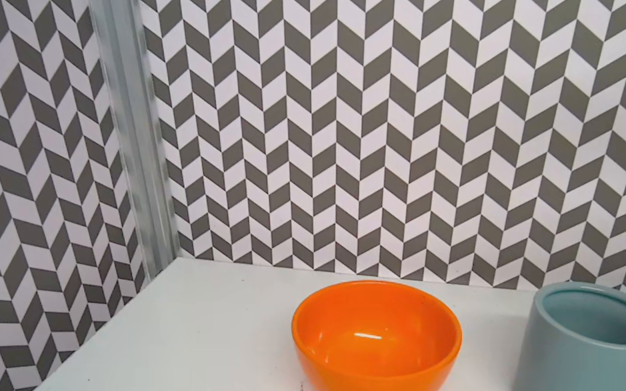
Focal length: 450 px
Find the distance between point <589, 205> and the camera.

approx. 0.462 meters

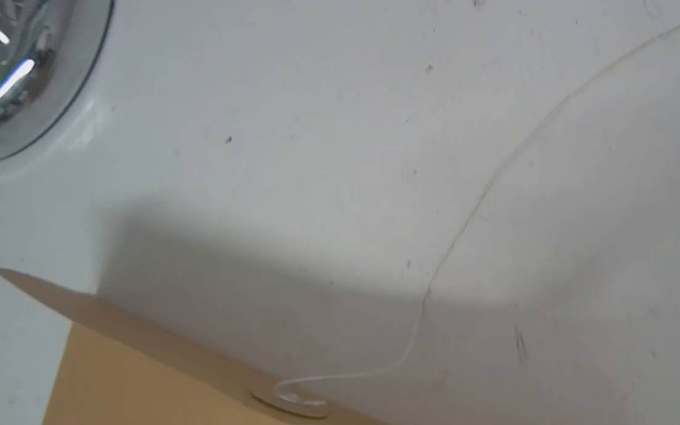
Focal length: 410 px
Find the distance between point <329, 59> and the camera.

approx. 0.177 meters

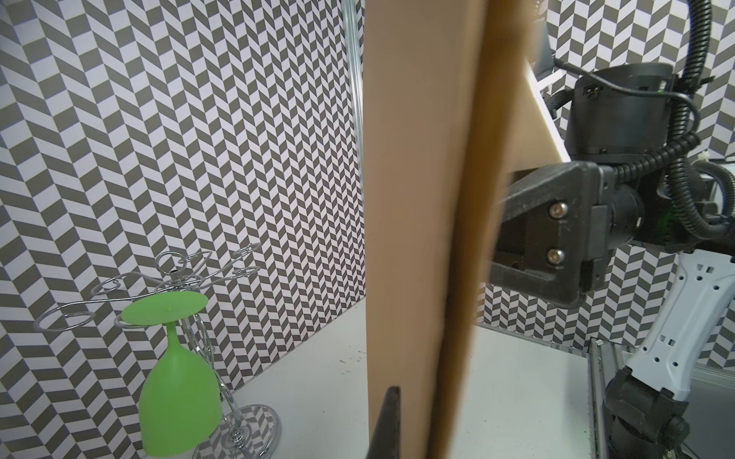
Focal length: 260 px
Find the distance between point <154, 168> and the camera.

approx. 0.486 meters

